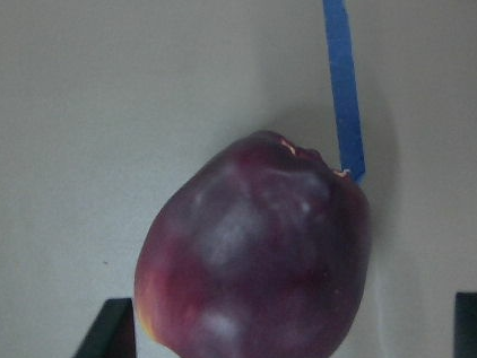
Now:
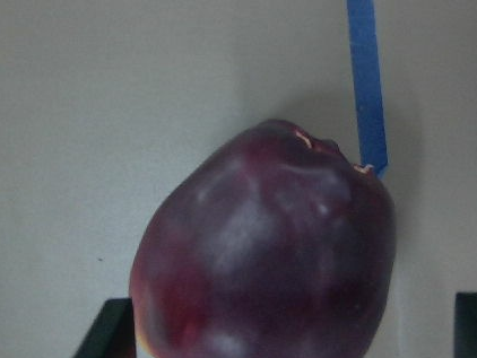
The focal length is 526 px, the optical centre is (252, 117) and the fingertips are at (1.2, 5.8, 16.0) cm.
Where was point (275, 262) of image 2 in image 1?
[264, 253]
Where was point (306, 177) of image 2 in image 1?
[291, 179]
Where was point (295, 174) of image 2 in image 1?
[281, 177]
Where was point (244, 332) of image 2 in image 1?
[238, 313]
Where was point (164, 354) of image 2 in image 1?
[166, 337]
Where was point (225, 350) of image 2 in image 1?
[221, 330]
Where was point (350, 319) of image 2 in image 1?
[331, 303]
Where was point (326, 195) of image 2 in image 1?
[308, 195]
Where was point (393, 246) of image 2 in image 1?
[369, 240]
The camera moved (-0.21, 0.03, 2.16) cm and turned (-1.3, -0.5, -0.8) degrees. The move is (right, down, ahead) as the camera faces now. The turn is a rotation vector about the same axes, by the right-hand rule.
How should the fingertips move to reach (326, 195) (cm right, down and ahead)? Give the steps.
In image 1: (308, 195)
Lens distortion: small, but the shift is too small to rely on once the turn is undone
Depth by eye ≈ 15.3 cm
Right of the camera = (x - centre x) × depth / focal length = (326 - 252) × 15.3 / 526 = 2.2 cm
Down from the camera = (y - centre y) × depth / focal length = (195 - 117) × 15.3 / 526 = 2.3 cm
Offset = (right, down, depth) - fingertips = (2.2, 2.3, 15.3) - (1.2, 5.8, 16.0) = (1.0, -3.5, -0.7) cm
If I closed now, would that point be between the fingertips? no
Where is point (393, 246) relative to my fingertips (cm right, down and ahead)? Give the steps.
In image 1: (369, 240)
Lens distortion: small
Corrected for the turn = (369, 240) rotated by (1.3, 0.5, 0.8) degrees = (372, 229)
Shift in x = 372 - 393 = -21 px
Pixels from centre = 372 - 252 = 120 px
Depth = (focal length × move right - pixels from centre × move ahead) / shift = (526 × (-0.21) - 120 × 2.16) / (-21) = (-110.46 - 259.2) / (-21) = -369.66 / (-21) = 17.6 cm
Right of the camera = (x - centre x) × depth / focal length = (393 - 252) × 17.6 / 526 = 4.7 cm
Down from the camera = (y - centre y) × depth / focal length = (246 - 117) × 17.6 / 526 = 4.3 cm
Offset = (right, down, depth) - fingertips = (4.7, 4.3, 17.6) - (1.2, 5.8, 16.0) = (3.5, -1.5, 1.6) cm
If I closed now, would that point be between the fingertips? no
